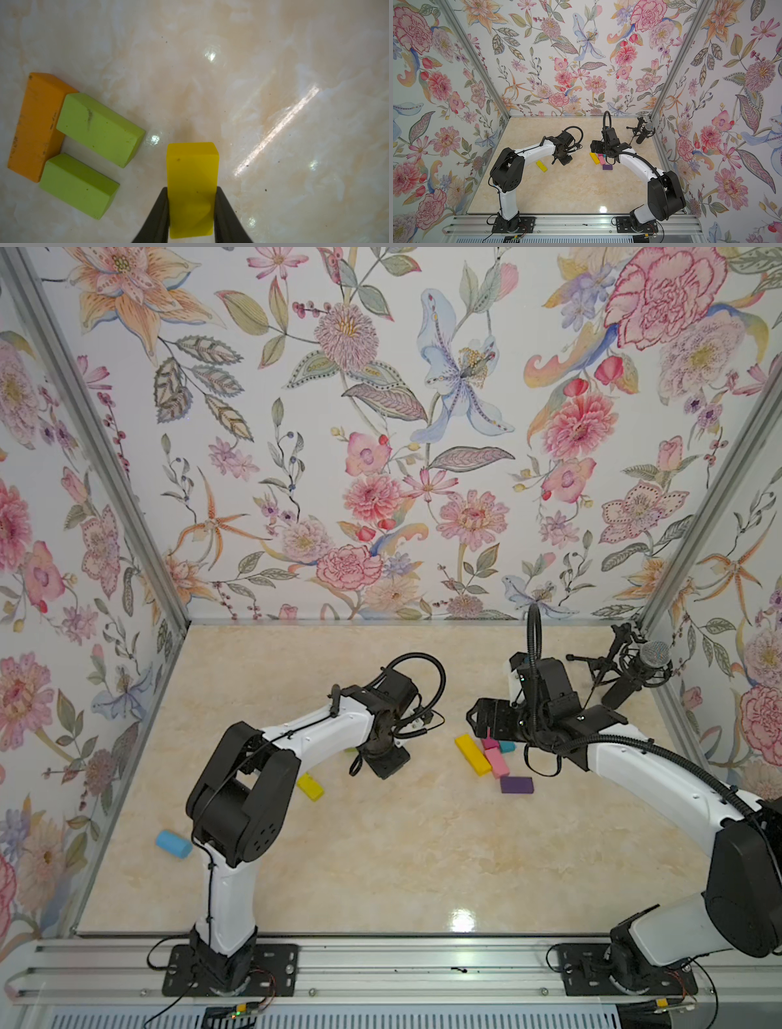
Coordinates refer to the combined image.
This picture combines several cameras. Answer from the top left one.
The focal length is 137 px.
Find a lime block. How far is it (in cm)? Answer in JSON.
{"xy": [99, 128], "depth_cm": 10.3}
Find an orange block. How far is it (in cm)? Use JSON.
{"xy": [36, 126], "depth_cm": 10.8}
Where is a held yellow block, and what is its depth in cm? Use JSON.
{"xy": [192, 185], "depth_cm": 7.9}
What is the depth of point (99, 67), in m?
0.108
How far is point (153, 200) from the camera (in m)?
0.132
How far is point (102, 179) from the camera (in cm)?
12.5
